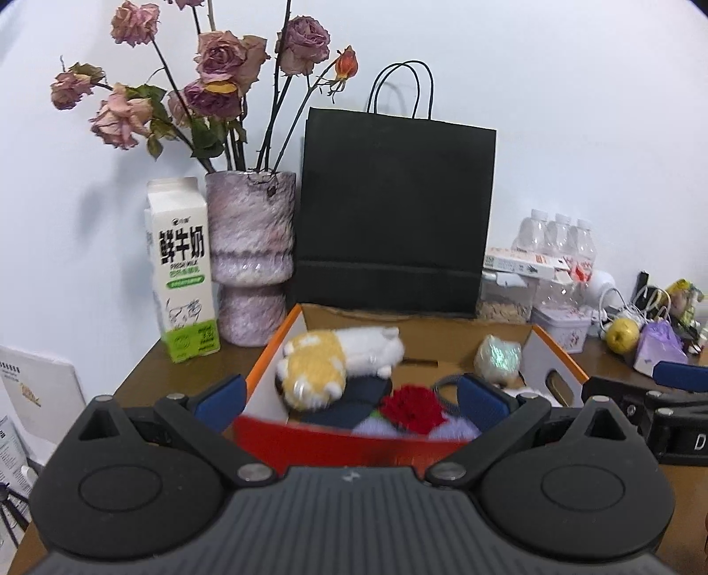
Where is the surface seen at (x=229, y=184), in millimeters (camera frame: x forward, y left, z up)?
(368, 150, 135)

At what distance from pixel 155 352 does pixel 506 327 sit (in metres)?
0.491

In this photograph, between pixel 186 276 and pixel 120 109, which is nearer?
pixel 120 109

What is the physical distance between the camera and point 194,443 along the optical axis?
67 millimetres

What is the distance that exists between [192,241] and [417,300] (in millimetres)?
304

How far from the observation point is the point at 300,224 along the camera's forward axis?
1.351ft

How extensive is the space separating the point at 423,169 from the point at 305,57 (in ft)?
0.662

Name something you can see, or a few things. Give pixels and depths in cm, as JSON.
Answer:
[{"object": "open orange-and-brown cardboard box", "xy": [556, 354], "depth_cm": 34.3}, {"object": "yellow-and-white plush toy", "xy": [336, 363], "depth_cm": 29.3}]

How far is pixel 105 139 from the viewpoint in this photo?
24.9 centimetres

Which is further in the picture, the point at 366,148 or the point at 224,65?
the point at 366,148

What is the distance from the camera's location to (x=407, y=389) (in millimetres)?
283

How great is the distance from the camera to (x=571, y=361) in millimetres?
308

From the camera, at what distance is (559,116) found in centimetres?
47.9

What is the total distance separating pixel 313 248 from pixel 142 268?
0.345 meters

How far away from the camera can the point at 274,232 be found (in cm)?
40.6

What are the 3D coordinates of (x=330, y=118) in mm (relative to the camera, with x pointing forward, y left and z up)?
(376, 28, 223)

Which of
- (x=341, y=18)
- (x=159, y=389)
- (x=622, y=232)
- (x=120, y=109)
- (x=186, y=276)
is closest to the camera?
(x=120, y=109)

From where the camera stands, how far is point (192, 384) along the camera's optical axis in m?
0.353
